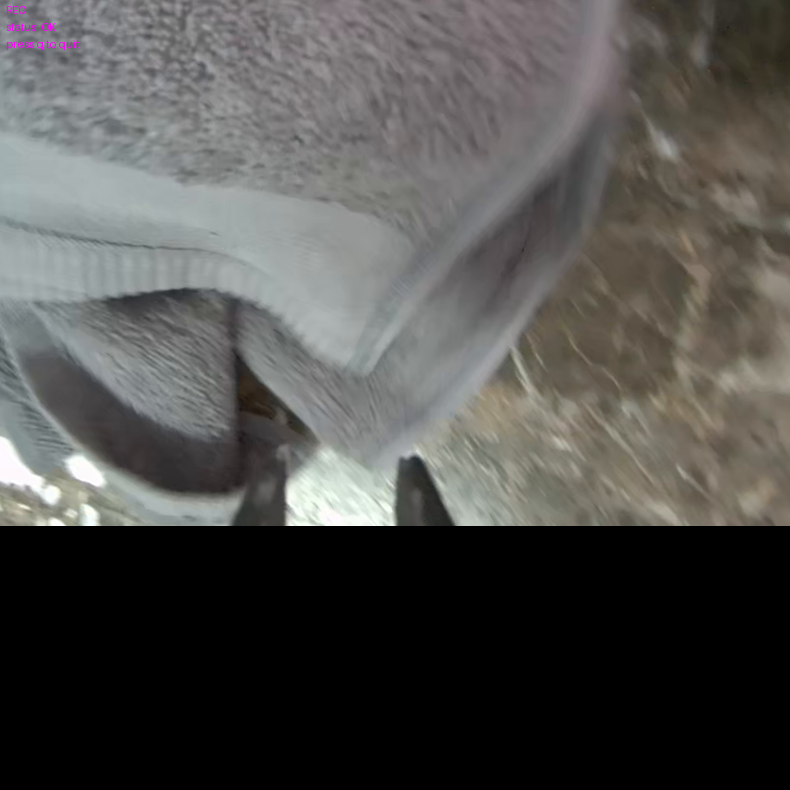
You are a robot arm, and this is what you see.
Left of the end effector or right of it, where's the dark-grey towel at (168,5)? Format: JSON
{"estimate": "left"}
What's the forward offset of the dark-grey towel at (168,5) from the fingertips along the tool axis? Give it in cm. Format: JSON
{"estimate_cm": 6.4}
